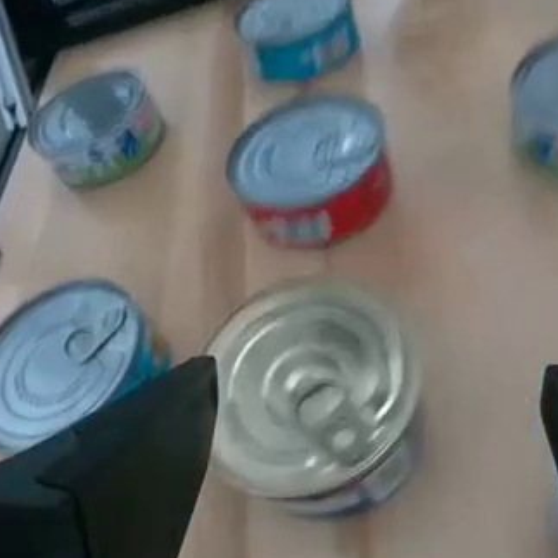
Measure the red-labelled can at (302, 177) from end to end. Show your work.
True span ≈ 7.8 cm
Opposite edges: (244, 206), (384, 137)
Span in the image = √((384 - 244)² + (206 - 137)²) = 156 px
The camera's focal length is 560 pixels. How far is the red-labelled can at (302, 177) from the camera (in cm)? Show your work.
Depth = focal length · true span / span in the image = 560 · 7.8 / 156 = 28.0 cm
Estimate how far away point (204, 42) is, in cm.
46.2
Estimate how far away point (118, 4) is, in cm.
51.3
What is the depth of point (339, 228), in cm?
28.2
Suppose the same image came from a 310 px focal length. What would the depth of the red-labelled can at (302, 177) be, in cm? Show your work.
Depth = focal length · true span / span in the image = 310 · 7.8 / 156 = 15.5 cm
